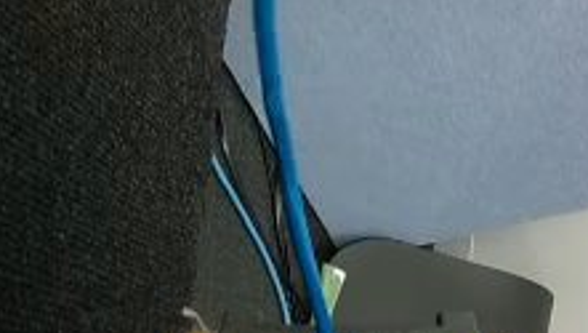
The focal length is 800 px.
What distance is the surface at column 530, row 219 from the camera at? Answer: ~78.7 centimeters.
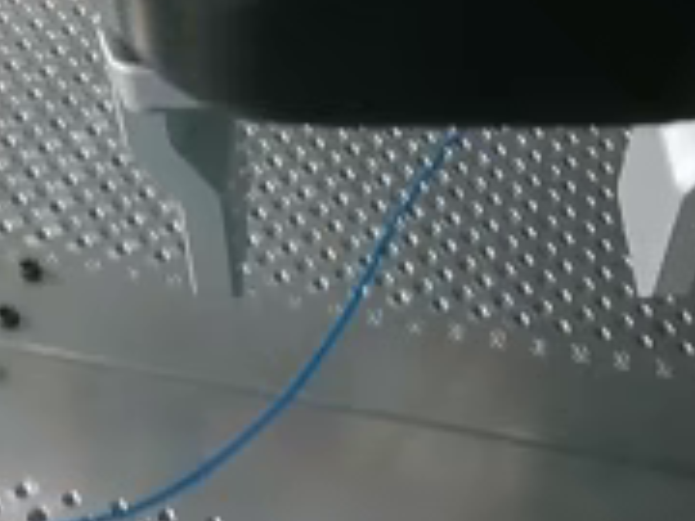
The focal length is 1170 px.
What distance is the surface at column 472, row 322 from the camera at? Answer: ~56.8 centimeters.
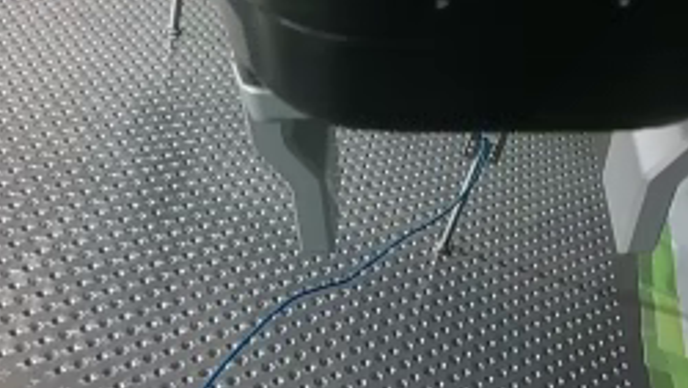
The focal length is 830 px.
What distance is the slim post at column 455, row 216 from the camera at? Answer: ~75.1 centimeters.
